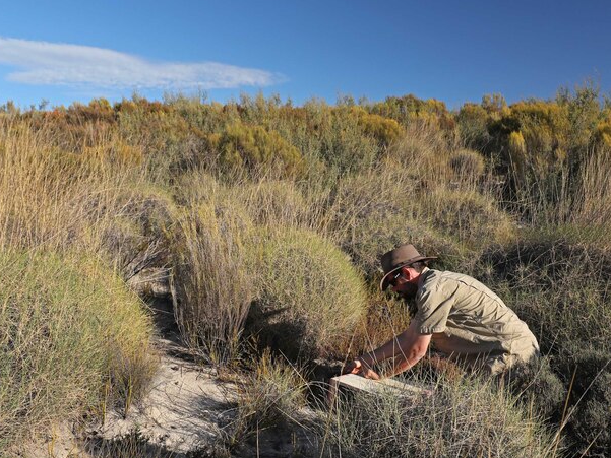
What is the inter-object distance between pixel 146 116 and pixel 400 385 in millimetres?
12872

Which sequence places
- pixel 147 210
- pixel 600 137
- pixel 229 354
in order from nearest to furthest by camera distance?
1. pixel 229 354
2. pixel 147 210
3. pixel 600 137

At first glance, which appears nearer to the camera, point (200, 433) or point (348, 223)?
point (200, 433)

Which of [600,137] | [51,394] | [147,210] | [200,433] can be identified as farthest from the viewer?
[600,137]

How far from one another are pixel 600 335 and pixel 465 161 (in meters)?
6.26

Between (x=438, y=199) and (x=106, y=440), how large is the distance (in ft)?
19.9

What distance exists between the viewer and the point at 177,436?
360 centimetres

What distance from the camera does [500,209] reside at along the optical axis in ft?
30.1

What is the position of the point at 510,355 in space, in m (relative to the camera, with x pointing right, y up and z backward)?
(1.46, -0.90, -3.98)

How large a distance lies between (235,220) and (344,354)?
1863 millimetres

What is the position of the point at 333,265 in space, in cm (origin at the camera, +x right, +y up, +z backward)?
(26, -34, -520)

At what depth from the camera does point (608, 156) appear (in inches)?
341

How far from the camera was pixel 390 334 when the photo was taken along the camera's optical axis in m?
5.18

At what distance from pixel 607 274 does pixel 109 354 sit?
469cm

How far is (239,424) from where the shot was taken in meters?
3.59

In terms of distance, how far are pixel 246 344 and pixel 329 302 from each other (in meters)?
0.82

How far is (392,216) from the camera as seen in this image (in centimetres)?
746

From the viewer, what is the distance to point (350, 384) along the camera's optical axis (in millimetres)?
3455

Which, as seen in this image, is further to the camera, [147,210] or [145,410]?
[147,210]

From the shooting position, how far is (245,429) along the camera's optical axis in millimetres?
3627

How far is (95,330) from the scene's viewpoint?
11.5ft

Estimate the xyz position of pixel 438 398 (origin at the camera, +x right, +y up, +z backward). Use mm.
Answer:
(698, -890, -2930)

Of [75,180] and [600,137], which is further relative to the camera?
[600,137]
